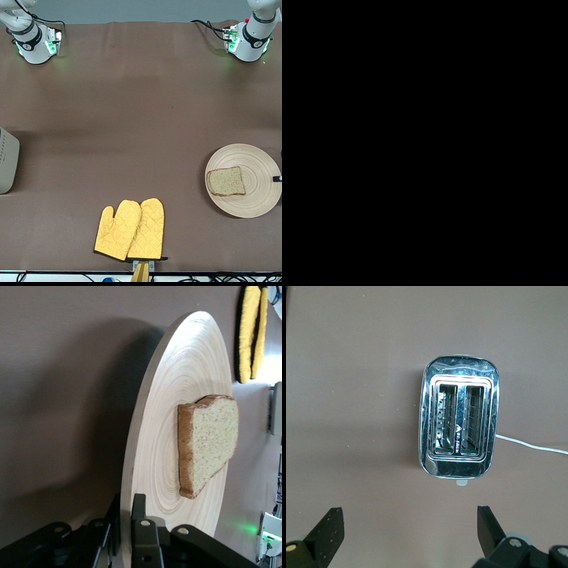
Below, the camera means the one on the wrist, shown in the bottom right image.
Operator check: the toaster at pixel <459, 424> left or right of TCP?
Right

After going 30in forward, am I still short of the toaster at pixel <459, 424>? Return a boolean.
False

